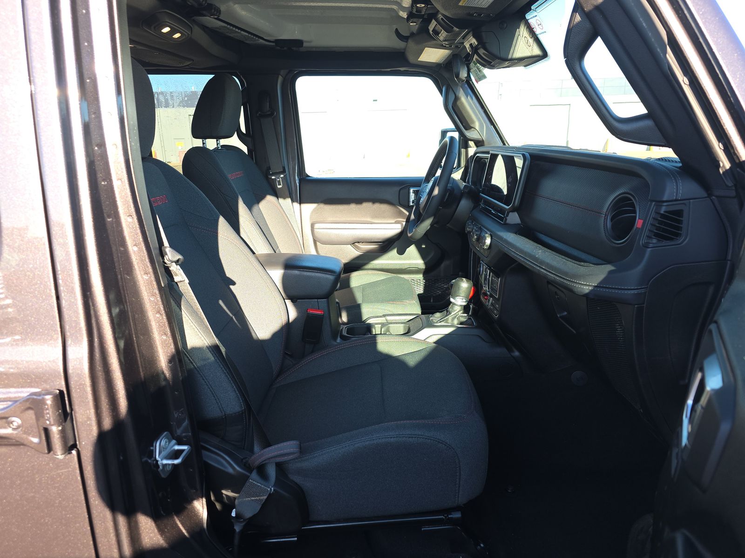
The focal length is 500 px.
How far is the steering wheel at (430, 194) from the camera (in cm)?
176.2
